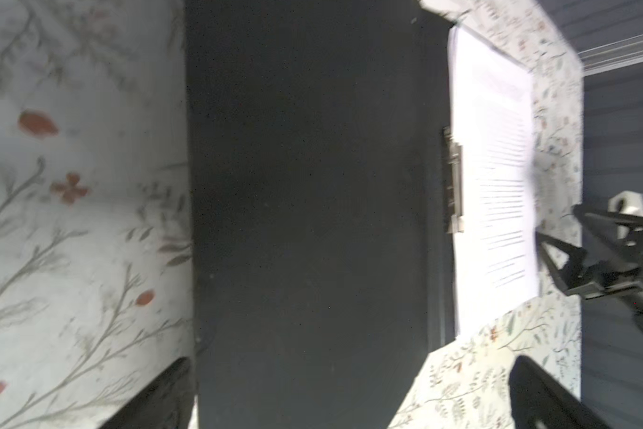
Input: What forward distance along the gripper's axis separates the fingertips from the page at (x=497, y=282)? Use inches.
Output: Approximately 9.5 in.
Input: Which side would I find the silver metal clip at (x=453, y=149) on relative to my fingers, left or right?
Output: Hmm, right.
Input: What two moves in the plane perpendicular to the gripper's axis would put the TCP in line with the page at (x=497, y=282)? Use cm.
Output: Move 18.5 cm to the right and 18.1 cm down.
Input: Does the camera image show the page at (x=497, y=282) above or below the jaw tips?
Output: In the camera image, the page at (x=497, y=282) is above the jaw tips.
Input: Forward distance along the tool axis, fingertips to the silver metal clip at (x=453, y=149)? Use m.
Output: 0.249 m more.
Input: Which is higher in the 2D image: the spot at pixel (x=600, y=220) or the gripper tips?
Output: The spot at pixel (x=600, y=220) is higher in the 2D image.
